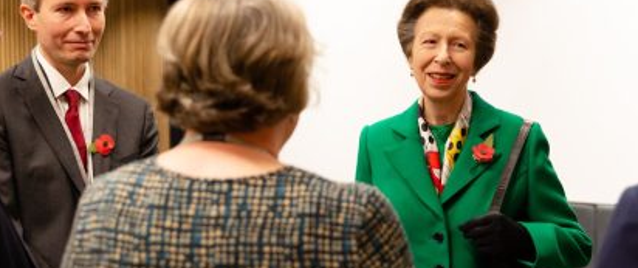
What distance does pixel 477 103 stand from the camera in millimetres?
2731

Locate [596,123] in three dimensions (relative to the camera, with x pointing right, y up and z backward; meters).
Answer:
(1.23, 0.05, -4.60)

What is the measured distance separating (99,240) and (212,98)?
0.83 ft

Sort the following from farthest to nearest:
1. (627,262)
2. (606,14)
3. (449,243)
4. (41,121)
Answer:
(606,14), (41,121), (449,243), (627,262)

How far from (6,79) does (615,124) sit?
103 inches

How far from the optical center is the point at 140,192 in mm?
1451

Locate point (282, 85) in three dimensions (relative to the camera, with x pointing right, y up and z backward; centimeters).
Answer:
(-5, 7, -147)

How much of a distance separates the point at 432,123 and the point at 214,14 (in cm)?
139

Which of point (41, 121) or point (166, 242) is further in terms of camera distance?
point (41, 121)

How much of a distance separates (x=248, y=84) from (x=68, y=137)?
184cm

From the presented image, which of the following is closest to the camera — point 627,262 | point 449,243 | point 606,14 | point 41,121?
point 627,262

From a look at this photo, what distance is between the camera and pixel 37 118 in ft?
10.3

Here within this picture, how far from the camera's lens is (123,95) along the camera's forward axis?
3.35 meters

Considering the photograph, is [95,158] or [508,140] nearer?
[508,140]

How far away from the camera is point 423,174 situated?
2.64m

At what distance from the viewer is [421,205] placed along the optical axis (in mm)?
2609

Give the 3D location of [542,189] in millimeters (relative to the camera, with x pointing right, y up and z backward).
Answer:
(553, -138, -2577)

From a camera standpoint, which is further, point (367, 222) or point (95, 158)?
point (95, 158)

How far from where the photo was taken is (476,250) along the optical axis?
2523mm

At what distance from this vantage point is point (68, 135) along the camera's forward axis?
3164 millimetres

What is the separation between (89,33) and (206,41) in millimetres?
1895

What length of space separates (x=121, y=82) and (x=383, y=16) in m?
5.27

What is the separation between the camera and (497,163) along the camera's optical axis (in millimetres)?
2603
